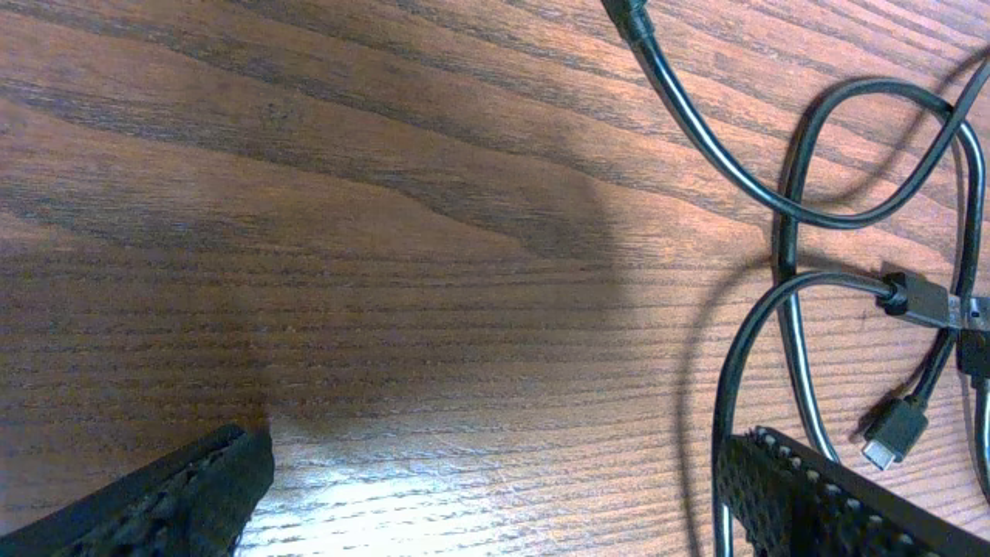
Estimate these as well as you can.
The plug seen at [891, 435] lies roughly 6.1 inches from the fingertips.
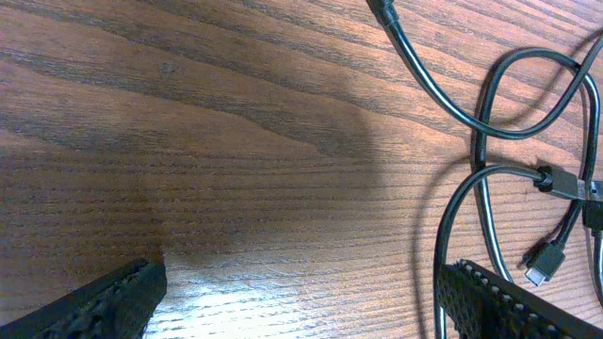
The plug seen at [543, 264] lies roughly 6.1 inches from the fingertips.
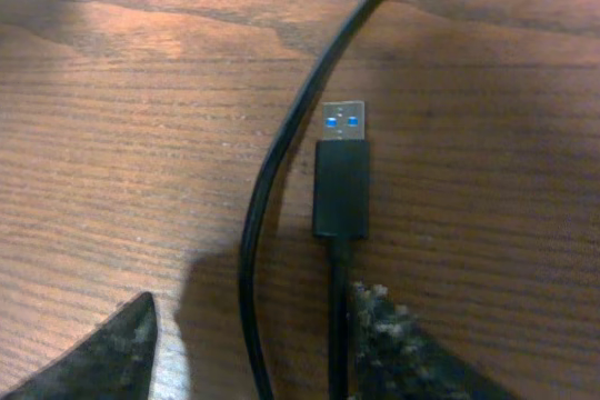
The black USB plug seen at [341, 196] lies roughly 1.7 inches from the fingertips.
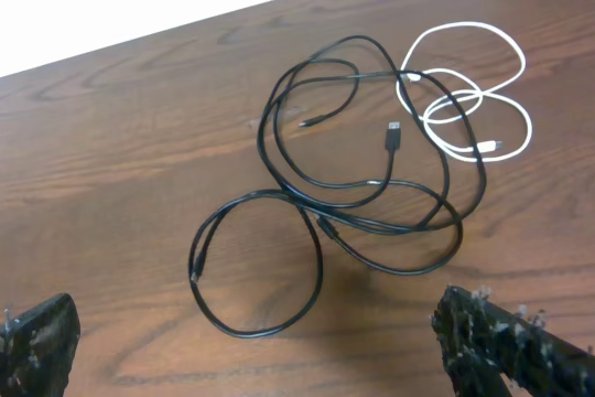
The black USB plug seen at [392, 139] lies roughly 14.0 inches from the fingertips.
